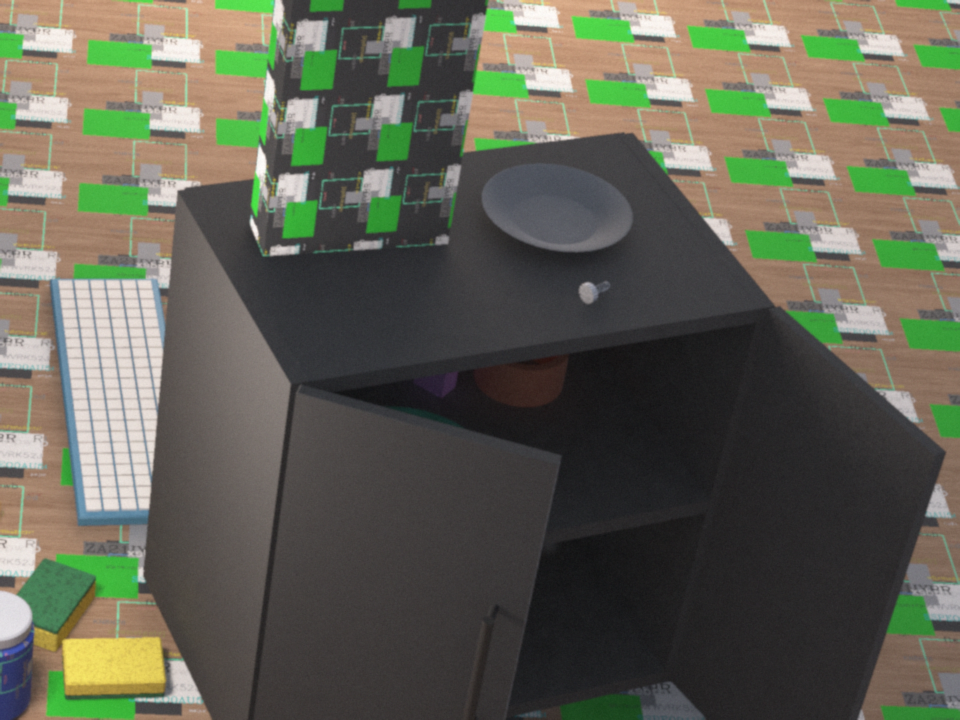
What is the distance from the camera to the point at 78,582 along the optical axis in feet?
8.88

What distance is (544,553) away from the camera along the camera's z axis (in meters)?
2.82

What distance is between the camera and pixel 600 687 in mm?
2720

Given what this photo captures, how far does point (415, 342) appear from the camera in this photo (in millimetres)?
2338

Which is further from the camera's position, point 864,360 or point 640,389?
point 864,360

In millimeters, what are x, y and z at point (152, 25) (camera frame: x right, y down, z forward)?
(-461, -471, 3660)

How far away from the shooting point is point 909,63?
388.6 centimetres

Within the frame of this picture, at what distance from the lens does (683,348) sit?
2.61 m

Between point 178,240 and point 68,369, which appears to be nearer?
point 178,240

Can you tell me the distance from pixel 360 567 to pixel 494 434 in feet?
1.07

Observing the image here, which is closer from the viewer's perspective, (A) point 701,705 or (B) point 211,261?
(B) point 211,261

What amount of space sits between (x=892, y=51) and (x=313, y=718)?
181.5cm

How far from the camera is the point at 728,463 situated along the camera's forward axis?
2.58 m

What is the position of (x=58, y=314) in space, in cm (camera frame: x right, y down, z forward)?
(-50.0, -5.4, 308.6)

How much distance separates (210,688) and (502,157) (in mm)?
608

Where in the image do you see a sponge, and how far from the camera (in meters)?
(56, 600), 2.680 meters

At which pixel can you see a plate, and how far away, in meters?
(557,207), 2.536 meters

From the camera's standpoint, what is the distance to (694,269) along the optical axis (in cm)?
249.3

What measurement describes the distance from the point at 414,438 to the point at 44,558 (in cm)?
63.5
